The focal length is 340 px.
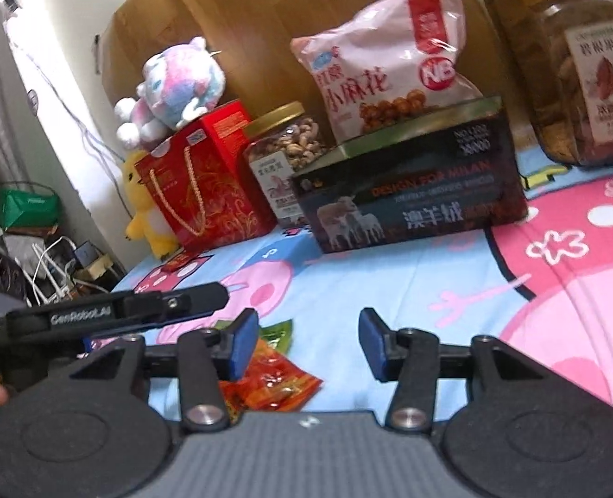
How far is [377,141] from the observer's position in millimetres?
371

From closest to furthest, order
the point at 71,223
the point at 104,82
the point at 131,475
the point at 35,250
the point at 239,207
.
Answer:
the point at 131,475
the point at 239,207
the point at 104,82
the point at 35,250
the point at 71,223

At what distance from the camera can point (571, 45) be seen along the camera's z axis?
17.7 centimetres

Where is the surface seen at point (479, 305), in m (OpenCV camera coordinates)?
(0.099, 0.033, 0.179)

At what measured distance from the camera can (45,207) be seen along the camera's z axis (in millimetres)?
768

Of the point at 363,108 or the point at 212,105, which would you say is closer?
the point at 363,108

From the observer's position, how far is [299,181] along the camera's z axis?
1.038 ft

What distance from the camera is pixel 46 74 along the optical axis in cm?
65.0

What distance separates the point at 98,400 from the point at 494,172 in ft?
0.836

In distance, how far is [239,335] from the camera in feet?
0.355

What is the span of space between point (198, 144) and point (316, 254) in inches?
9.82

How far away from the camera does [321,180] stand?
30.2 cm

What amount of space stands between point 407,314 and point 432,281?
1.28 inches

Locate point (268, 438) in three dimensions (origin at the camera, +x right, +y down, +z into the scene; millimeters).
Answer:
(-6, 32, 52)

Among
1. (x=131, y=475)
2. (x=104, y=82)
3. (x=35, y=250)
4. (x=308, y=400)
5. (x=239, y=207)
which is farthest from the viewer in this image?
(x=35, y=250)

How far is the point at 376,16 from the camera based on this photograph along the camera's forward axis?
0.349m

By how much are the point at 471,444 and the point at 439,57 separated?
38.8cm

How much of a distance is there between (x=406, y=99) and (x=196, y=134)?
28.6 cm

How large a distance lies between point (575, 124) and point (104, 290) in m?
0.955

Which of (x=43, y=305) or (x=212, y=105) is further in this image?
(x=212, y=105)

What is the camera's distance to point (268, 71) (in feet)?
1.625

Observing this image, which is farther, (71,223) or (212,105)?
(71,223)

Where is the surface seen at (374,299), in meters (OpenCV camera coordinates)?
(0.048, 0.036, 0.240)
